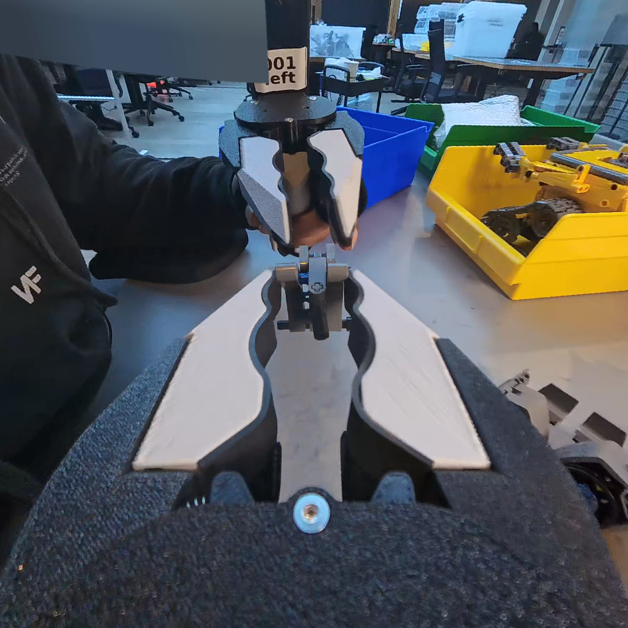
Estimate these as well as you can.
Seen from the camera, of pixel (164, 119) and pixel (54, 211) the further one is pixel (164, 119).
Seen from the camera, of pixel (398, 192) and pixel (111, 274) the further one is pixel (398, 192).
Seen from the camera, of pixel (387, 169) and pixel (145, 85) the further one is pixel (145, 85).
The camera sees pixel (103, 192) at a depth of 33.1 cm.
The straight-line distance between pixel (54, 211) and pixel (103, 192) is 10.9 cm.
